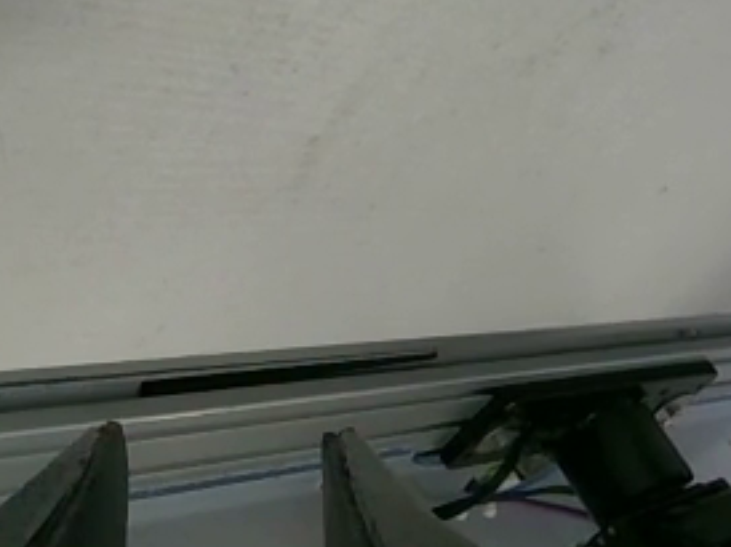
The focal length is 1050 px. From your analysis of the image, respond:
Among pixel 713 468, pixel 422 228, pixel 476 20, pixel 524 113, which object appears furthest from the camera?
pixel 713 468

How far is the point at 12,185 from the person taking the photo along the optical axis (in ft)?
0.877

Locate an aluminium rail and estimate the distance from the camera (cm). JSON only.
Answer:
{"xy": [217, 404], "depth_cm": 42.6}

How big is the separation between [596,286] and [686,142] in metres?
0.094

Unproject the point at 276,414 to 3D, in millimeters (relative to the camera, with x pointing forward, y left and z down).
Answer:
(453, 39, 61)

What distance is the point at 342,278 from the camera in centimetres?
38.4

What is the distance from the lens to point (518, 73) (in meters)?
0.334

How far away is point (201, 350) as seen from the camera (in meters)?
0.379

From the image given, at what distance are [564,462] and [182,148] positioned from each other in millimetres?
413

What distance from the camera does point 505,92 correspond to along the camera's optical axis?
0.338m

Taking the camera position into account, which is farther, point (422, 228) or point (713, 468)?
point (713, 468)

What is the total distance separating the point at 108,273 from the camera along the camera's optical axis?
1.035 feet

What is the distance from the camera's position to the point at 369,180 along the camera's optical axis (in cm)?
34.2

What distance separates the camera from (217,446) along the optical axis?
17.93 inches

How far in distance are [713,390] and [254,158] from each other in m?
0.518

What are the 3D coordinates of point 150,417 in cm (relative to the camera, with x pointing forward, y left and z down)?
(40.4, 8.4, 5.7)

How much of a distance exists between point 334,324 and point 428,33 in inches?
5.61

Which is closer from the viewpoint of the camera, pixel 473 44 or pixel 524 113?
pixel 473 44
